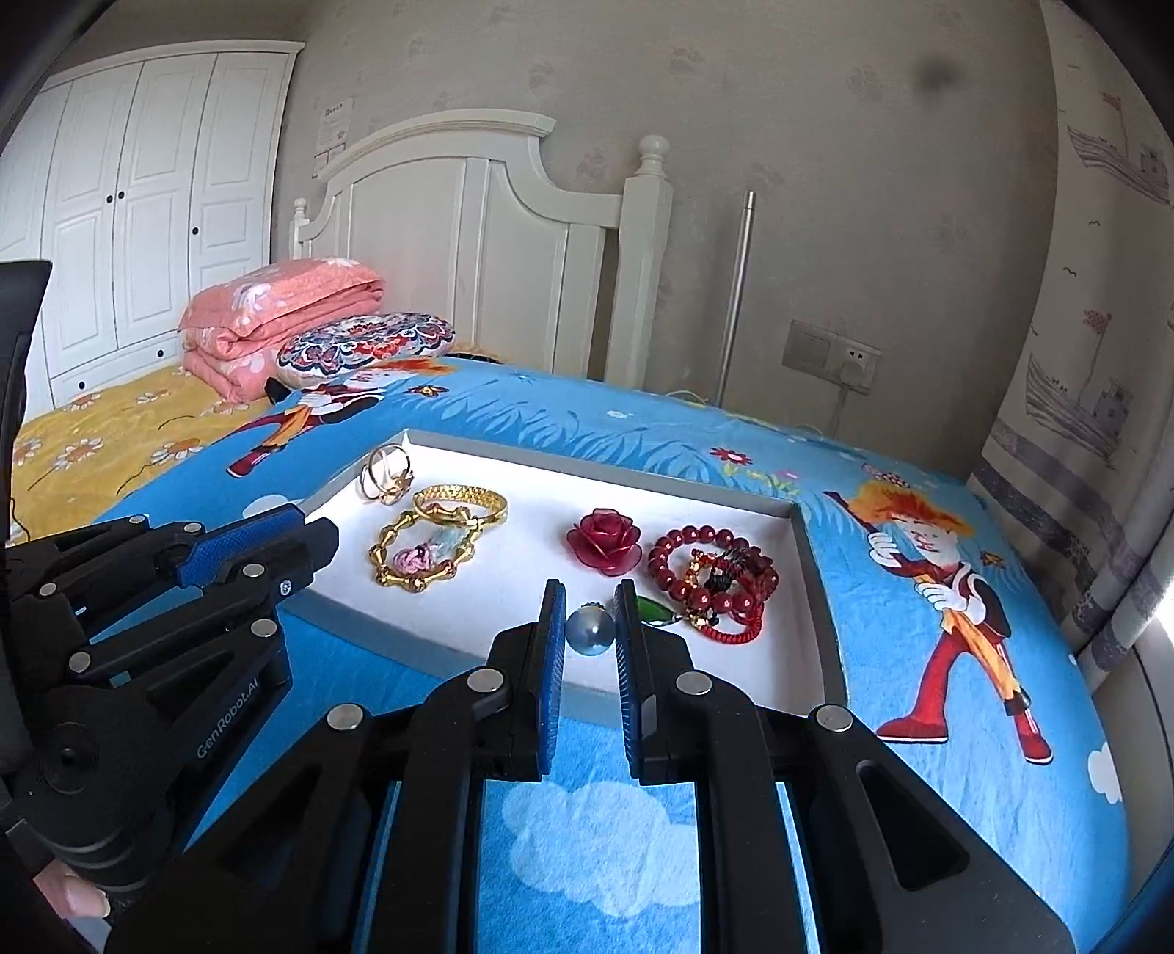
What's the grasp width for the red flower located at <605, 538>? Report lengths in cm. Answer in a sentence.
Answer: The red flower located at <605, 538> has a width of 3.7 cm.
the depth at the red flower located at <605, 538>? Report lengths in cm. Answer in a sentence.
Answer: The red flower located at <605, 538> sits 25.3 cm from the camera.
